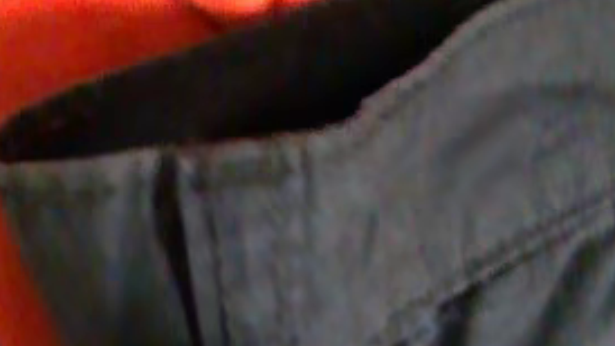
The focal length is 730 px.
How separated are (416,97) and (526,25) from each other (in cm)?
2.6

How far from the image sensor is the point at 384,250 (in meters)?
0.10

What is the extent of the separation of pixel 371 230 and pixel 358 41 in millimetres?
26

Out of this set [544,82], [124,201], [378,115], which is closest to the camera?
[124,201]

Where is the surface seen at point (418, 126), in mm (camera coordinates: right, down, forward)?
(15, -6, 103)

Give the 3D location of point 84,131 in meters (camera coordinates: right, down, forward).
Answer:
(-0.027, -0.005, 0.086)

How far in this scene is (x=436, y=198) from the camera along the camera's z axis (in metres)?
0.11

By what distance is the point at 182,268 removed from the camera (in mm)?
78

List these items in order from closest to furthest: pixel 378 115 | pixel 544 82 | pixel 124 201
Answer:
pixel 124 201
pixel 378 115
pixel 544 82

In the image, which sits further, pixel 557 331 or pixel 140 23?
pixel 557 331

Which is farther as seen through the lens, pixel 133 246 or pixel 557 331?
pixel 557 331

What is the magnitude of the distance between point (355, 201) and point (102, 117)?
0.109 ft

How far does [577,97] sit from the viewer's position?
0.415ft

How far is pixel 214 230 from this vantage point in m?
0.08

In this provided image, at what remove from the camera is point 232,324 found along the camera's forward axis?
3.14 inches

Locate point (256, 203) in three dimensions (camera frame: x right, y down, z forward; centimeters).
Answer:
(-0.6, 0.3, 8.0)

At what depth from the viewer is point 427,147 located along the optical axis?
0.347 feet

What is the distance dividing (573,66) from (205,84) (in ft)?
0.21

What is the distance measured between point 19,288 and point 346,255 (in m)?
0.04

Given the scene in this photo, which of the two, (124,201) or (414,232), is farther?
(414,232)

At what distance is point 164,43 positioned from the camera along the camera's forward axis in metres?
0.10

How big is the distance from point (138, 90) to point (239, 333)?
1.26 inches

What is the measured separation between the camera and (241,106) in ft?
0.31
